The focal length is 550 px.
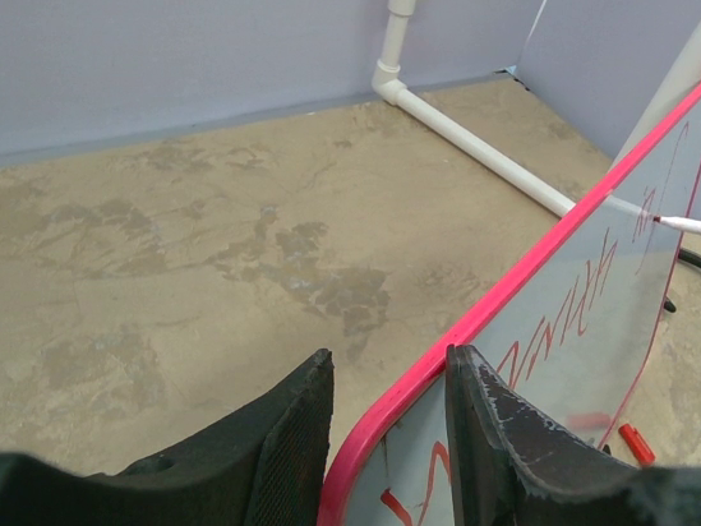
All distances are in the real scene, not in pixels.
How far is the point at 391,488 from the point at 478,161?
635 mm

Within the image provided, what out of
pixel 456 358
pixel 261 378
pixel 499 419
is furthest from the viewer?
pixel 261 378

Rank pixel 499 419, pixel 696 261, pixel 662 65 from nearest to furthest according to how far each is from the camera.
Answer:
1. pixel 499 419
2. pixel 696 261
3. pixel 662 65

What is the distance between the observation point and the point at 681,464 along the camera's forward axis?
47.4 cm

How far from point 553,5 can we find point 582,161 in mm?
297

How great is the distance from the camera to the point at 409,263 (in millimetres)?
576

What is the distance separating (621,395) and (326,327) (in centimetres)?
26.2

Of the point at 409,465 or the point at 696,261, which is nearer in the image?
the point at 409,465

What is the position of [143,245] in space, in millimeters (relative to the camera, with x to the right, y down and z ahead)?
(-185, -16, 527)

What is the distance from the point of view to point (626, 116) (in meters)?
0.827

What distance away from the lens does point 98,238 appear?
0.524 m

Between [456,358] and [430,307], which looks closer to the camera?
[456,358]

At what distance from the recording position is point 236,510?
2.68 inches

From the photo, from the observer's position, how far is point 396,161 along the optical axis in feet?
2.275

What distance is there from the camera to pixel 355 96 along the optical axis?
0.794m

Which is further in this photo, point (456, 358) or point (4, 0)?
point (4, 0)

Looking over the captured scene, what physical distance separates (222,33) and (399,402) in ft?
1.949

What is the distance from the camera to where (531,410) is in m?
0.098

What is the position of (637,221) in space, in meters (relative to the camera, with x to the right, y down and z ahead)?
(0.158, -0.023, 0.283)

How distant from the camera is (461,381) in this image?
0.393 feet

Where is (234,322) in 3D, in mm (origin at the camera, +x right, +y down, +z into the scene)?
(-98, 51, 490)

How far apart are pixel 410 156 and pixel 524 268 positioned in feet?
1.791

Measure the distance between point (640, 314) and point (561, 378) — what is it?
16.1 cm
